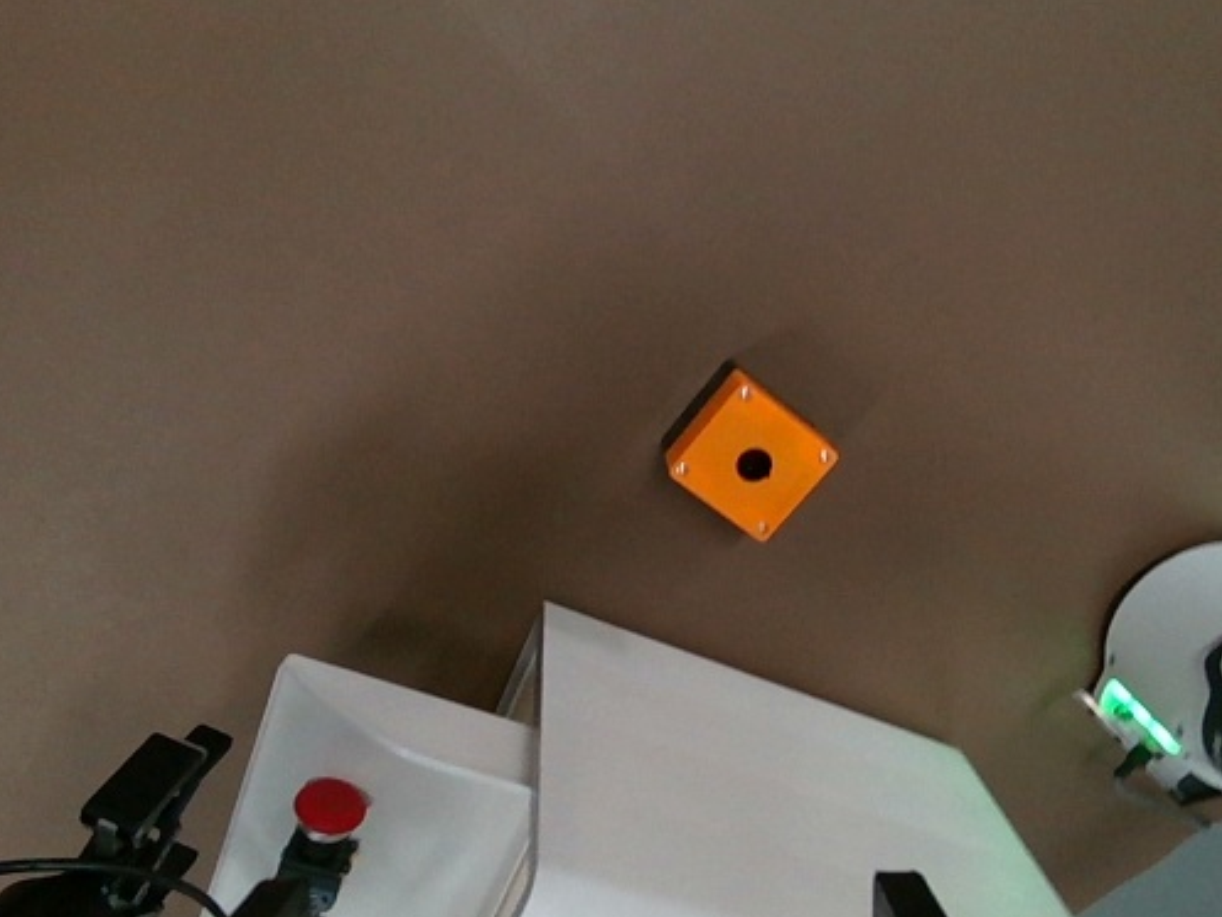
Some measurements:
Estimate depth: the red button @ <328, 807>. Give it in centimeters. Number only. 52.7
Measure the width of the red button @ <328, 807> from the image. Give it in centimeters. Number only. 4.1
